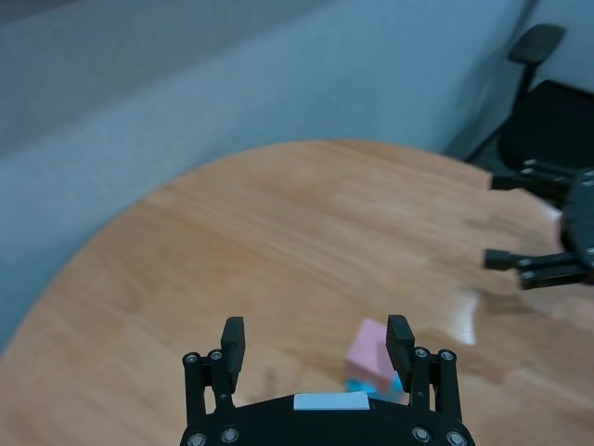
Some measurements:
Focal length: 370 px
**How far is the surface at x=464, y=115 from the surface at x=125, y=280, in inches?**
45.3

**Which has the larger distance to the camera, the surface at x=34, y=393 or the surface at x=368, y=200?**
surface at x=368, y=200

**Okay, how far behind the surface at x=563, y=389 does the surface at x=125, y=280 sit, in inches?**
3.5

